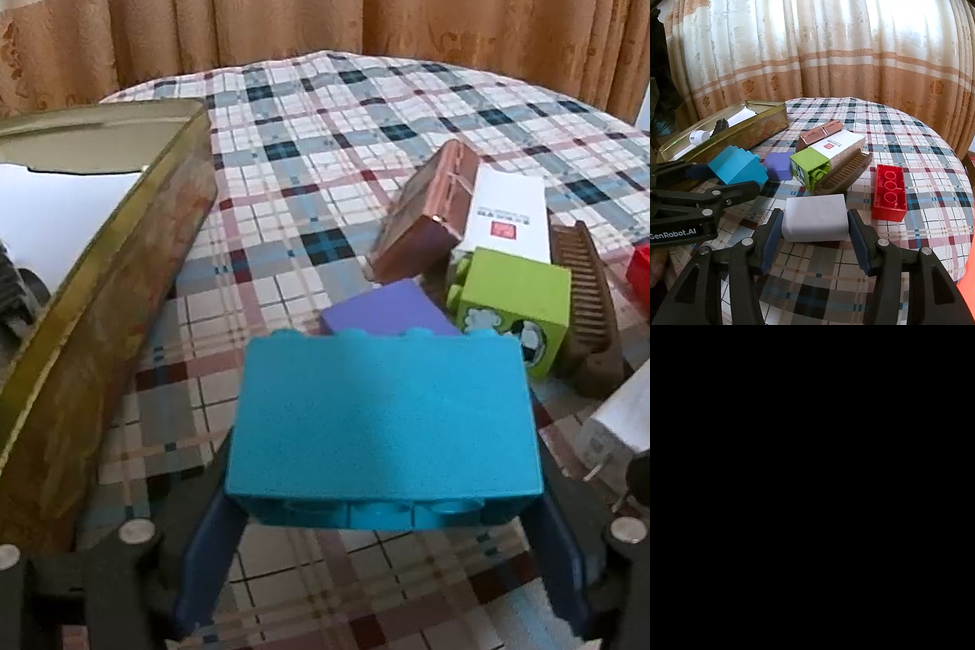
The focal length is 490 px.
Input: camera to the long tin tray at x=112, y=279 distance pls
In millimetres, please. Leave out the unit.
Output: 150
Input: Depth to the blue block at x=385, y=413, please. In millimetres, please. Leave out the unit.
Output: 96
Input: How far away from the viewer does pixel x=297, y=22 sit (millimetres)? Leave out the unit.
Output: 526
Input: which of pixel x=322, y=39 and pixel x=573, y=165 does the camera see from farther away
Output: pixel x=322, y=39
